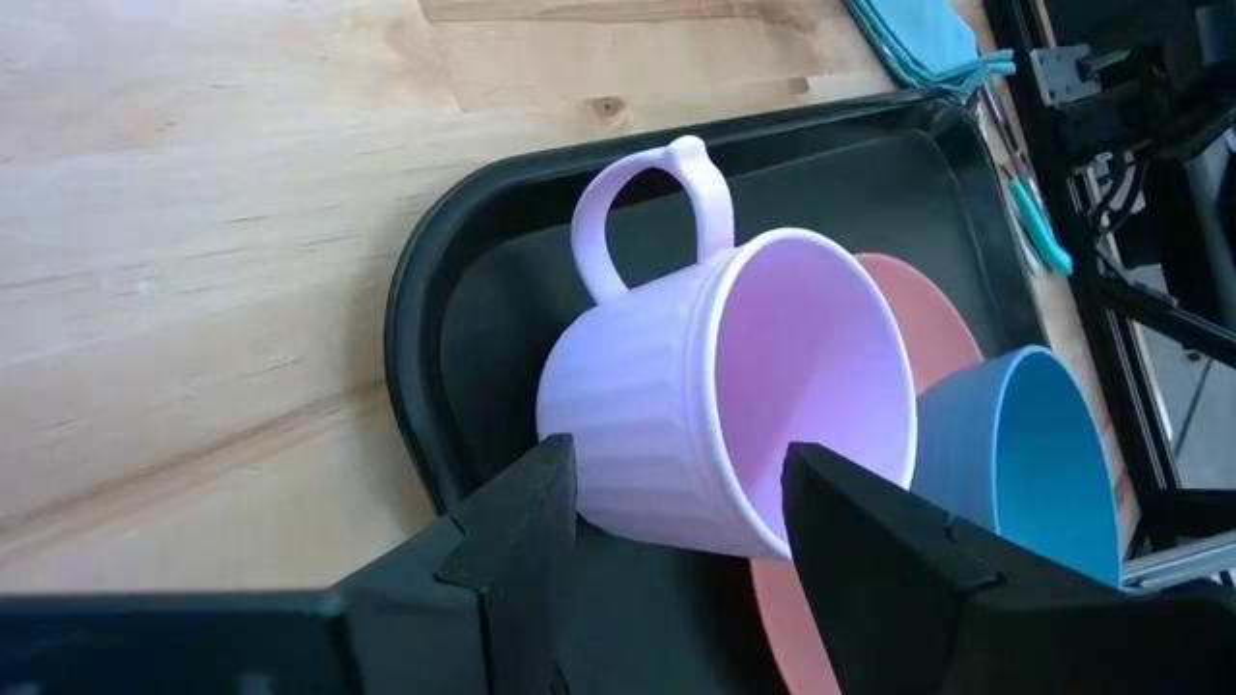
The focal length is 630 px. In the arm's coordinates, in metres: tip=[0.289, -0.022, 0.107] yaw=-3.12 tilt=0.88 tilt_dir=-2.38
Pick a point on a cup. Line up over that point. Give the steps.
Cup: at (676, 404)
Going straight down, the gripper lands at: (452, 469)
Gap right in the picture ≈ 0.020 m
Gap up in the picture ≈ 0.014 m
Picture right, in the arm's axes = (cos(yaw), sin(yaw)) = (cos(-3.12), sin(-3.12)) = (-1.000, -0.022)
Picture up, in the arm's axes = (-sin(yaw), cos(yaw)) = (0.022, -1.000)
Move = gap right · picture right + gap up · picture up = 0.020 · (-1.000, -0.022) + 0.014 · (0.022, -1.000) = (-0.020, -0.014) m
Target = tip + move = (0.289, -0.022) + (-0.020, -0.014) = (0.269, -0.036) m
Distance to move = √((-0.020)² + (-0.014)²) = 0.024 m
Lined up before the move (within 0.02 m)? 0.024 ≥ 0.02, so no
